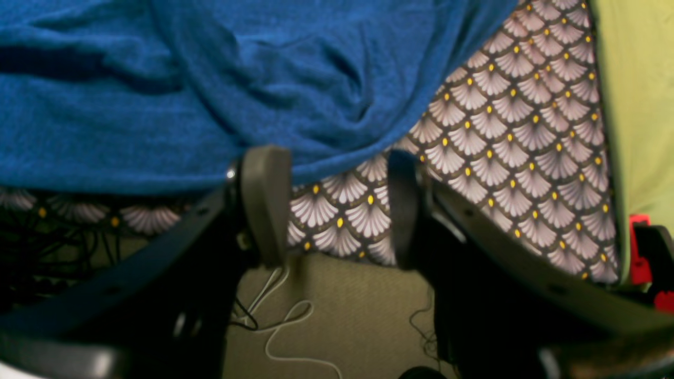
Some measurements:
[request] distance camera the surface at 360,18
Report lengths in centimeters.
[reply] 22.7 cm
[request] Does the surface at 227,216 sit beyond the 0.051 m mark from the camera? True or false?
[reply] true
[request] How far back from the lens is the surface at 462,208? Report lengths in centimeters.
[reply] 8.1 cm
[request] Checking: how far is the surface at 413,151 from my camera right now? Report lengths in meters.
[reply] 0.218 m
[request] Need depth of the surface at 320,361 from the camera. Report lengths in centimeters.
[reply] 85.1 cm
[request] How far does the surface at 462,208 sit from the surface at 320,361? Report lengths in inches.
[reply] 36.3 in
